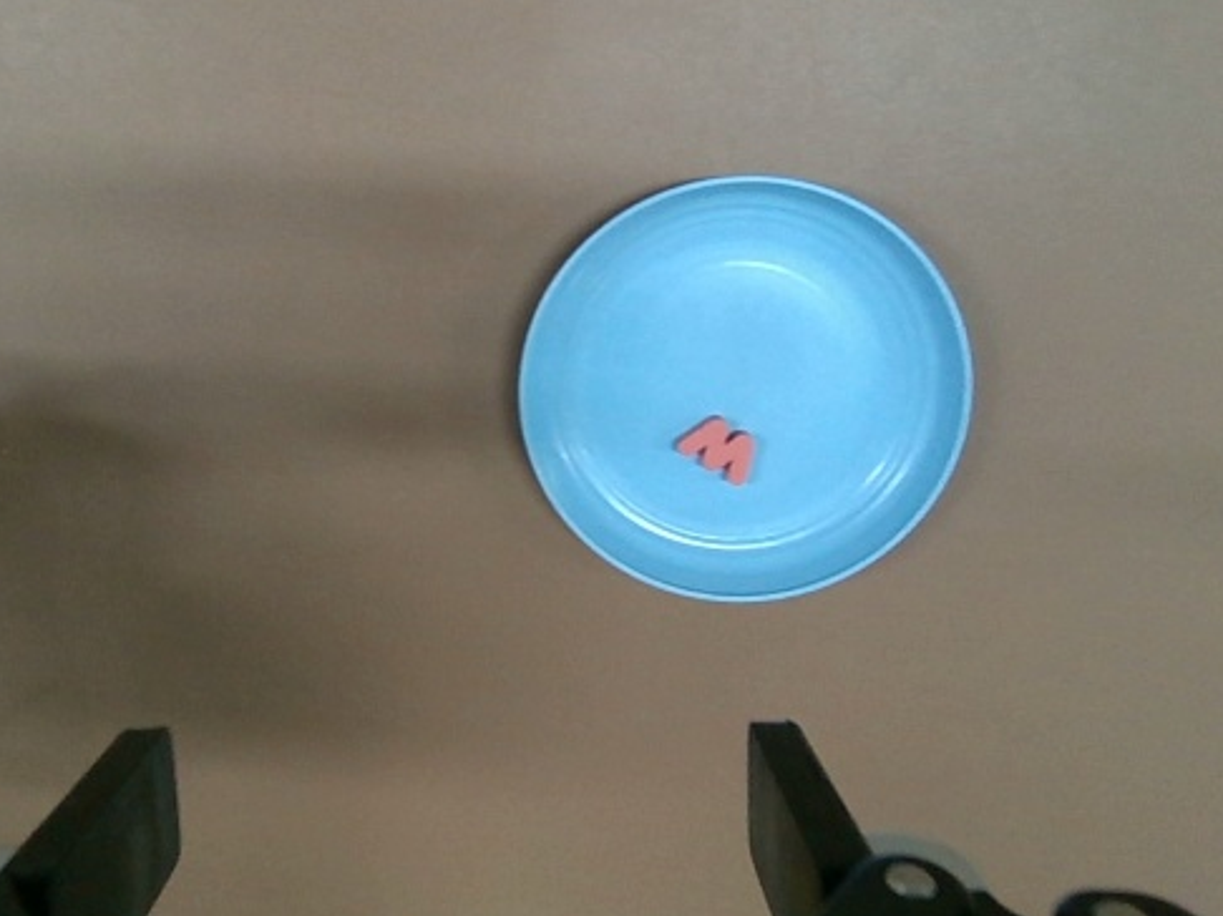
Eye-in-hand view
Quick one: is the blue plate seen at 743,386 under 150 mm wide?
Nope
